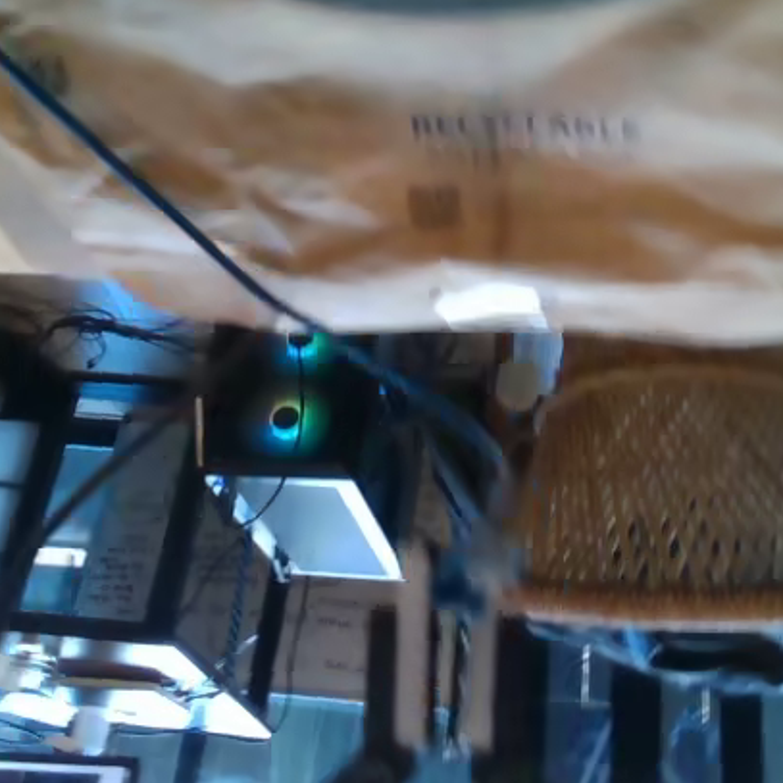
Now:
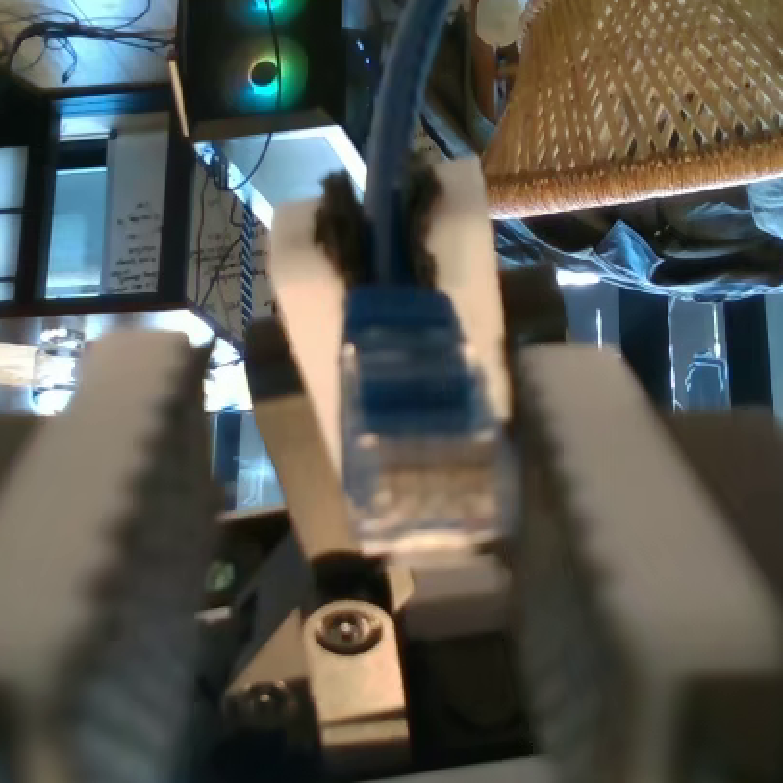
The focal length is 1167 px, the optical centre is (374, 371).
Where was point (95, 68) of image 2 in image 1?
[121, 359]
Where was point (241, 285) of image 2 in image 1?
[232, 598]
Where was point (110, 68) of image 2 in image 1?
[136, 361]
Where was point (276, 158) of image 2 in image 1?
[286, 502]
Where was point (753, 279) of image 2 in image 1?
[750, 675]
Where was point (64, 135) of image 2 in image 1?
[78, 412]
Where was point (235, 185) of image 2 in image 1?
[242, 520]
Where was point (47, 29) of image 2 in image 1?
[83, 323]
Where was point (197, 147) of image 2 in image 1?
[208, 478]
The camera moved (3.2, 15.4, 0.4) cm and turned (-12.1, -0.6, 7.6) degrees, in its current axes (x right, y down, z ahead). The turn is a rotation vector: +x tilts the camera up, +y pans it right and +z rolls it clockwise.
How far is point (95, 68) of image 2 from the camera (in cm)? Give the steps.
Match in image 1: (121, 359)
Lens distortion: small
Corrected for the turn = (121, 359) rotated by (12.1, 0.6, -7.6) degrees = (112, 143)
Parallax in y = 143 - 68 = 75 px
Pixels from centre = 143 - 371 = -228 px
Depth = (focal length · move down - pixels from centre · move ahead) / parallax = (1167 · 15.4 - (-228) · 0.4) / 75 = (17971.8 - (-91.2)) / 75 = 18063 / 75 = 240.8 cm
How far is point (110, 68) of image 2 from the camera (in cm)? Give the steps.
Match in image 1: (136, 361)
Lens distortion: small
Corrected for the turn = (136, 361) rotated by (12.1, 0.6, -7.6) degrees = (128, 143)
Parallax in y = 143 - 68 = 75 px
Pixels from centre = 143 - 371 = -228 px
Depth = (focal length · move down - pixels from centre · move ahead) / parallax = (1167 · 15.4 - (-228) · 0.4) / 75 = (17971.8 - (-91.2)) / 75 = 18063 / 75 = 240.8 cm
